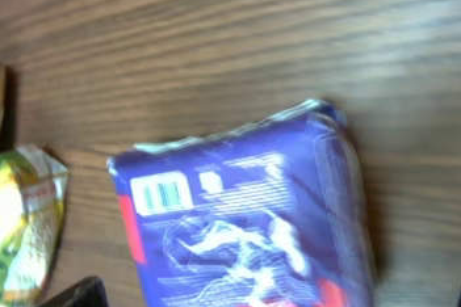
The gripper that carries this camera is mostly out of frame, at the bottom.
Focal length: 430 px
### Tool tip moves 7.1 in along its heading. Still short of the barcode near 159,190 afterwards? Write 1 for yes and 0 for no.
0

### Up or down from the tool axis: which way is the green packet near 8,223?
Down.

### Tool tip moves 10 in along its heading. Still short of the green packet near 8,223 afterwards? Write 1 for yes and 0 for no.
0

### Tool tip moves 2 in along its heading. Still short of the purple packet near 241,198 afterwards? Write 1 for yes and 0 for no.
1

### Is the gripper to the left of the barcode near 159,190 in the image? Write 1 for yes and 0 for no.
0

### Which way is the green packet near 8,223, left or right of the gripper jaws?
Left.

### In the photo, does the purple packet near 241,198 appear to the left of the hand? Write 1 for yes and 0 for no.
1

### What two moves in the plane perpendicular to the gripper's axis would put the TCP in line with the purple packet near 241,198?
Left: 0.7 in / down: 1.3 in.

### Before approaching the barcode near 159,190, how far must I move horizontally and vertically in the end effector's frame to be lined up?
Left: 2.4 in / down: 1.4 in.

